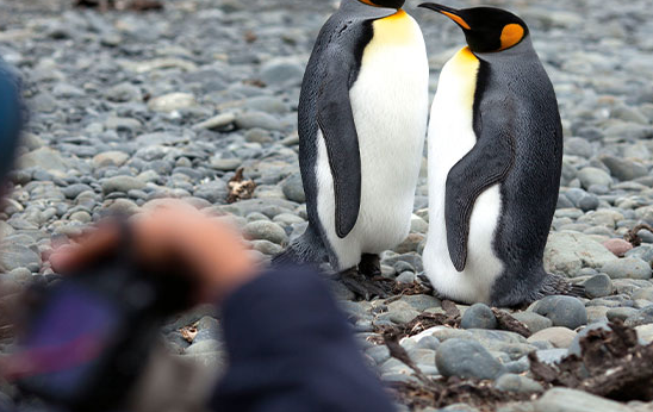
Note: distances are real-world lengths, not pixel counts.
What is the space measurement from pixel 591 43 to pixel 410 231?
4.30m

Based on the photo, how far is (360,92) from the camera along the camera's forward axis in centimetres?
391

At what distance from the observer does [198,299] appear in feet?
4.01

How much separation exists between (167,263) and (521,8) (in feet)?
28.7

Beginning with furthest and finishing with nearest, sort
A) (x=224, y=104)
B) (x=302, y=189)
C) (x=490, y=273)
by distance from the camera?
(x=224, y=104), (x=302, y=189), (x=490, y=273)

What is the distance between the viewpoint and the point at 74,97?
6196 millimetres

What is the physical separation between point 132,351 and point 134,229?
118 millimetres

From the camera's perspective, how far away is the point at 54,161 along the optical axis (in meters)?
5.05

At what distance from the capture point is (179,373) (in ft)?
4.07

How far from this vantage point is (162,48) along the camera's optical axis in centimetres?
740

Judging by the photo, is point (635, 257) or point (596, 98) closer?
point (635, 257)

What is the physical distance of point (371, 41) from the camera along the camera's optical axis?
12.9 feet

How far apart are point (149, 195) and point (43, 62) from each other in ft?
8.26

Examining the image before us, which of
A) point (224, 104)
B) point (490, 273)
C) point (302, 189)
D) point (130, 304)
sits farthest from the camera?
point (224, 104)

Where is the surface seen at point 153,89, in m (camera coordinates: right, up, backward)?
(-0.88, 0.59, -6.32)

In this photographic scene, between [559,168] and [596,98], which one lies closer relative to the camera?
[559,168]

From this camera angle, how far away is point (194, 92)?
634 centimetres

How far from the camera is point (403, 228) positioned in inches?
160

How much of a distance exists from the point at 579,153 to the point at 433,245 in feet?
6.43

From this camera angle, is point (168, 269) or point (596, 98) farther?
point (596, 98)

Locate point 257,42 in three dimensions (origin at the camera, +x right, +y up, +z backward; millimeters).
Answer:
(-424, 1015, -7722)

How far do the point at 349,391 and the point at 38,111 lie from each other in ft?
16.3

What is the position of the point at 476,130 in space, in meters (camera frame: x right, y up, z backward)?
(0.45, 0.23, -3.71)
